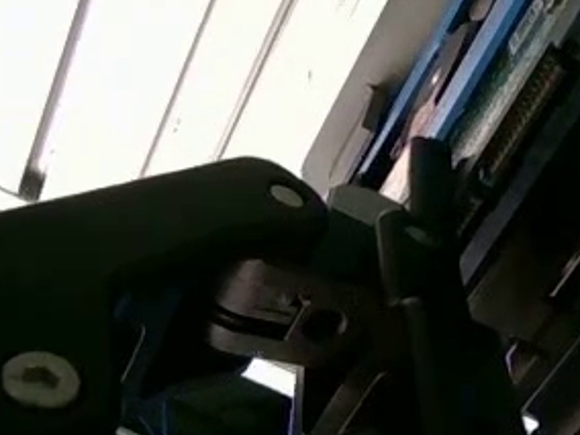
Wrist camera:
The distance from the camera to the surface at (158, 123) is 312 millimetres.
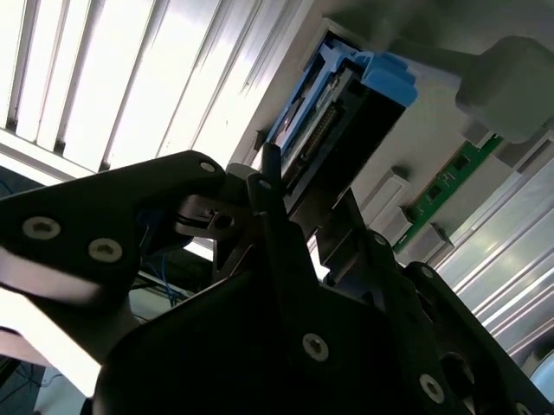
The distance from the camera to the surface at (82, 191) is 80 millimetres.
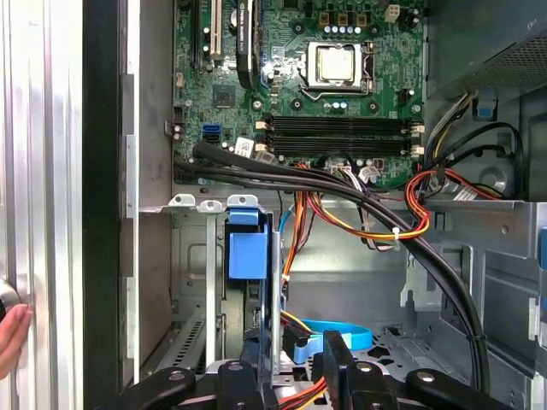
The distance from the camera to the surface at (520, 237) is 205 millimetres.
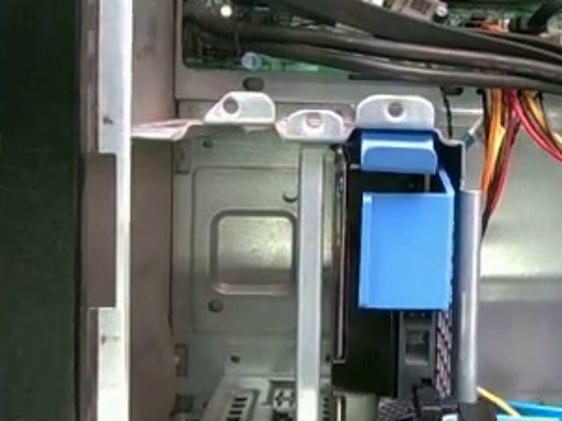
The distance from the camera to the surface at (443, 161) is 174 millimetres.
